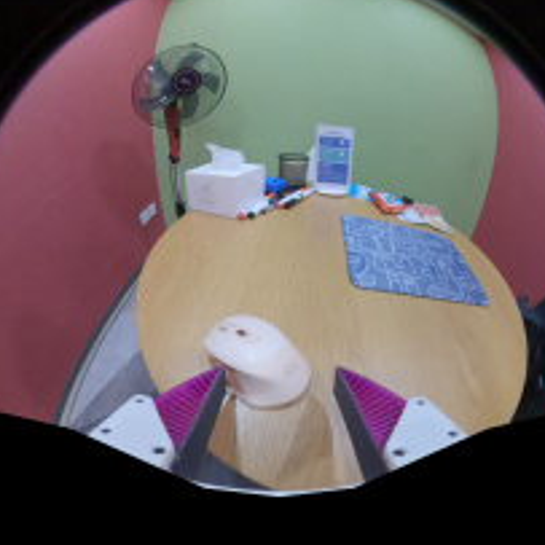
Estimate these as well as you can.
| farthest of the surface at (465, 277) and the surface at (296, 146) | The surface at (296, 146). |
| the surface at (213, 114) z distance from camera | 1146 mm. |
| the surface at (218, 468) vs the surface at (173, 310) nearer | The surface at (173, 310). |
